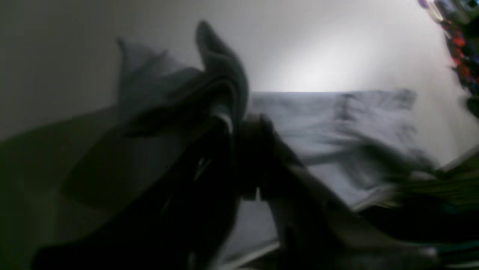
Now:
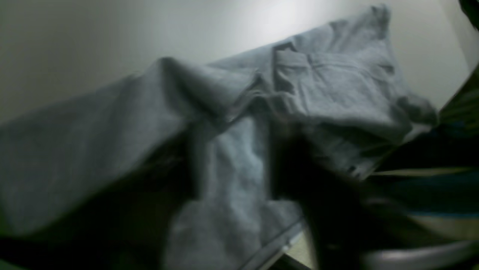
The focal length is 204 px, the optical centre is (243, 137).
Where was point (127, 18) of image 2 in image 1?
[275, 57]
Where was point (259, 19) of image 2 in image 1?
[339, 77]
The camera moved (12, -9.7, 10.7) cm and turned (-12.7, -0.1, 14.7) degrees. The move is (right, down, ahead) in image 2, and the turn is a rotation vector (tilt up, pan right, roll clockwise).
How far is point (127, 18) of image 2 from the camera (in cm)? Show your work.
Same point in image 1: (275, 57)
Lens distortion: small
Corrected for the turn = (275, 57) rotated by (12.7, 0.1, -14.7) degrees = (249, -7)
Shift in x = 249 - 127 = 122 px
Pixels from centre = 249 - 243 = 6 px
Depth = (focal length * move right - pixels from centre * move ahead) / shift = (204 * 12 - 6 * 10.7) / 122 = (2448 - 64.2) / 122 = 2383.8 / 122 = 19.5 cm
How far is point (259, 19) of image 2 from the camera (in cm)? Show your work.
Same point in image 1: (339, 77)
Lens distortion: small
Corrected for the turn = (339, 77) rotated by (12.7, 0.1, -14.7) degrees = (324, -2)
Shift in x = 324 - 259 = 65 px
Pixels from centre = 324 - 243 = 81 px
Depth = (focal length * move right - pixels from centre * move ahead) / shift = (204 * 12 - 81 * 10.7) / 65 = (2448 - 866.7) / 65 = 1581.3 / 65 = 24.3 cm
